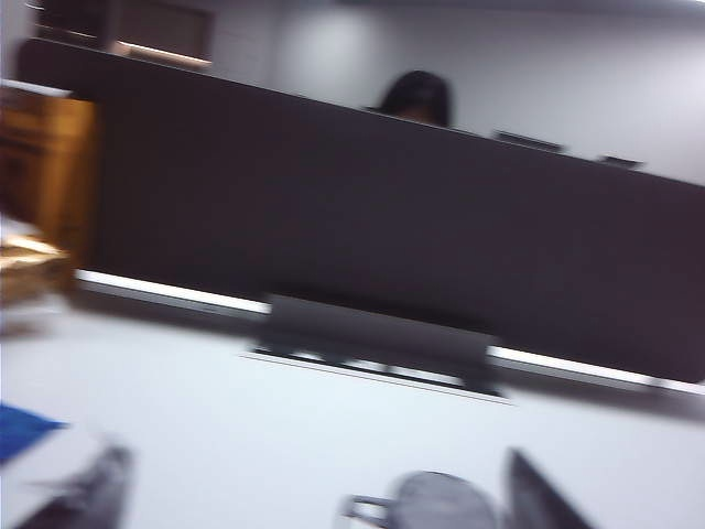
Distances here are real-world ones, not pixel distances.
Input: Any idea how far pixel (24,51) is from pixel (78,106)?
Output: 12.2 centimeters
Input: Let me know whether pixel (220,356) is farther from the camera than 30 centimeters. (Y/N)
Output: Y
Input: Between pixel (218,486) and pixel (110,54), which is nearer the lens?
Output: pixel (218,486)
Input: Distance of pixel (78,106) from the lens?
Output: 67.5 centimeters
